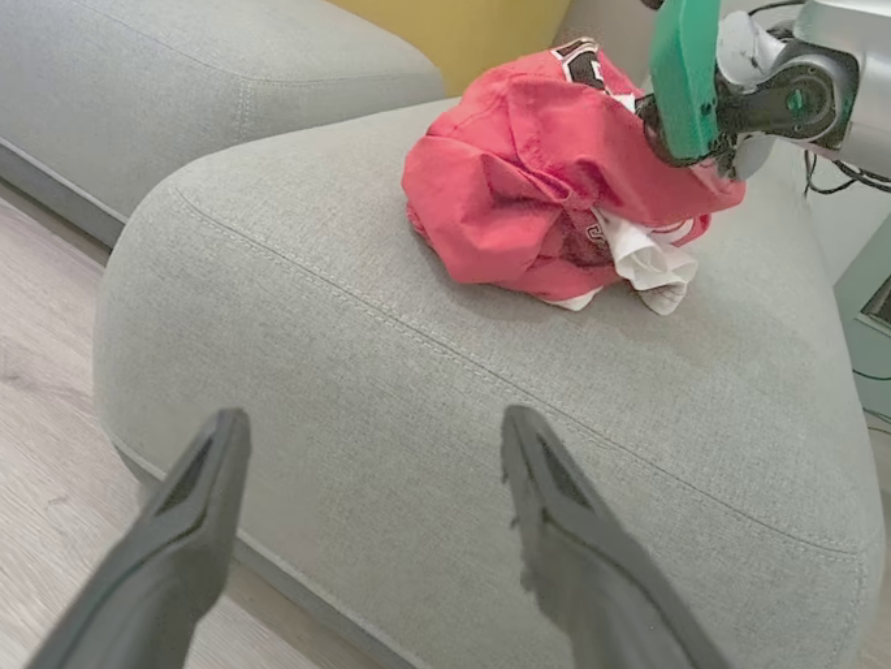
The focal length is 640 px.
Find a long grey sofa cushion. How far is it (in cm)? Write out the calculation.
Location: (288, 313)
Edges: (97, 343), (882, 531)
Span in pixels = √((882 - 97)² + (531 - 343)²) = 807 px
Physical span ≈ 54.1 cm
Distance from the camera = focal length × physical span / span in pixels = 640 × 54.1 / 807 = 42.9 cm
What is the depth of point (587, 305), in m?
0.411
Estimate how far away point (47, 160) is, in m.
0.847
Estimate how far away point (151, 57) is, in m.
0.727
